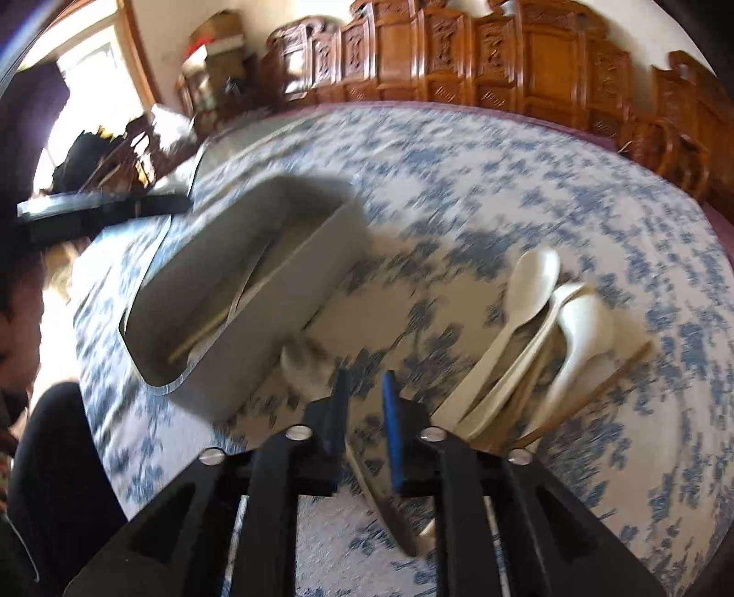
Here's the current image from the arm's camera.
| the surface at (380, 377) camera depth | 163 mm. |
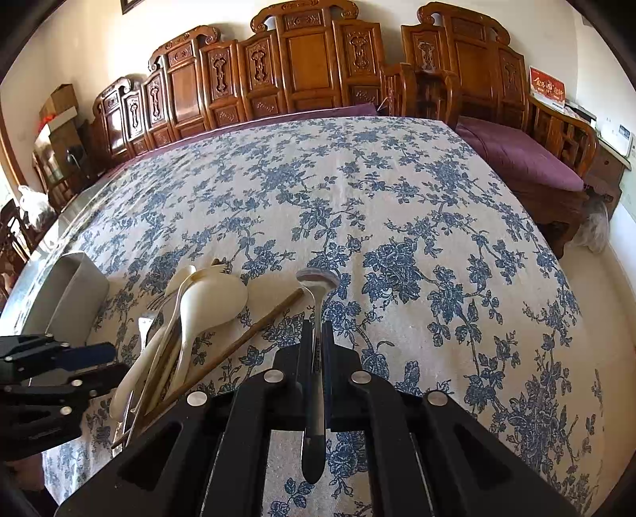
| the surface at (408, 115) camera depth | 527 mm. |
